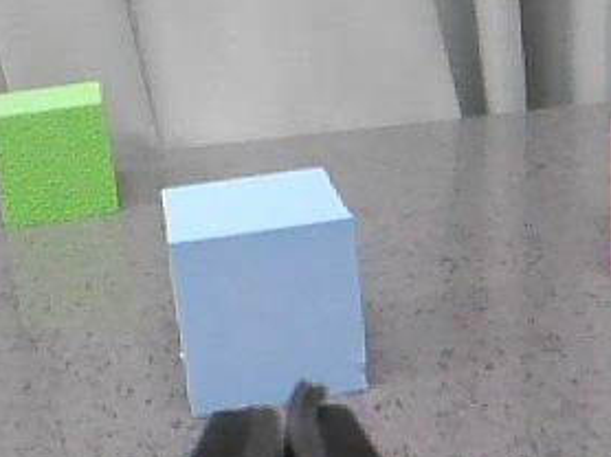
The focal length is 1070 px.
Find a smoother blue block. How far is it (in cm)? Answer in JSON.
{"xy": [264, 266], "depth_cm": 33.9}
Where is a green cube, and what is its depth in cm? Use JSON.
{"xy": [53, 168], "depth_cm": 56.2}
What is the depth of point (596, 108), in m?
0.67
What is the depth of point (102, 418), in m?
0.36
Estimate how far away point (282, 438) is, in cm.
12.2
